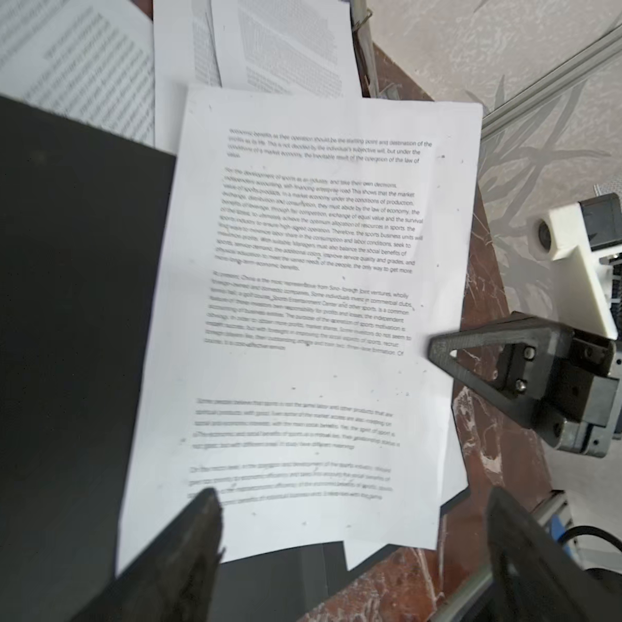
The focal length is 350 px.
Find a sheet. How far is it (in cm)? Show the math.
Location: (297, 396)
Edge pixels: (151, 321), (424, 351)
Span in pixels = √((424 - 151)² + (351 - 321)²) = 275 px
True span ≈ 17.8 cm
Depth = focal length · true span / span in pixels = 350 · 17.8 / 275 = 22.7 cm
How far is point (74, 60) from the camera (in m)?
0.22
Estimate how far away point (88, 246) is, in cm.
20.2
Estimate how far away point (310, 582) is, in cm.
24.7
